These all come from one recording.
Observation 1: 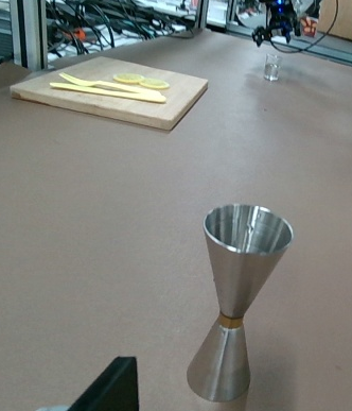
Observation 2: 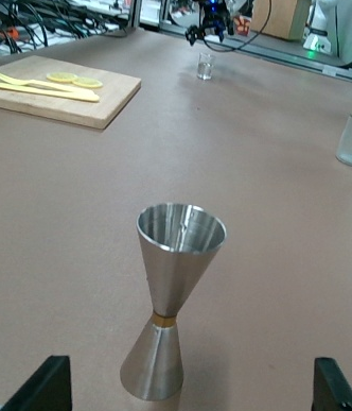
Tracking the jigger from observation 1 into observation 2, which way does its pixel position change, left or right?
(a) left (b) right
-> a
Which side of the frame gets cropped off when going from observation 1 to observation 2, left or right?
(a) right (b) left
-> b
